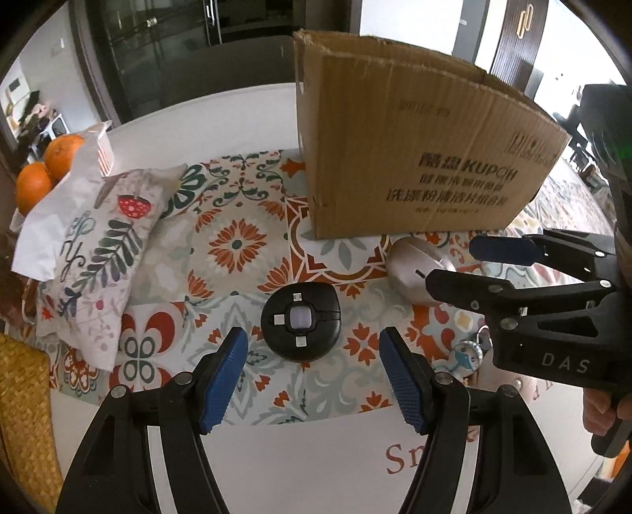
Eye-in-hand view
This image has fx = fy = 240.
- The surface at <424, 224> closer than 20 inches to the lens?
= yes
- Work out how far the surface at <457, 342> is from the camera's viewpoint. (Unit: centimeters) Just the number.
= 16.8
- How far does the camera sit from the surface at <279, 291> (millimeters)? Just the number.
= 166
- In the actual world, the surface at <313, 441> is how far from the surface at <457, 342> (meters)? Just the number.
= 0.135
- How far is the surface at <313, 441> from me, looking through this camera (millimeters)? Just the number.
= 136
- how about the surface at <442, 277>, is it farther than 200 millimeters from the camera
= no
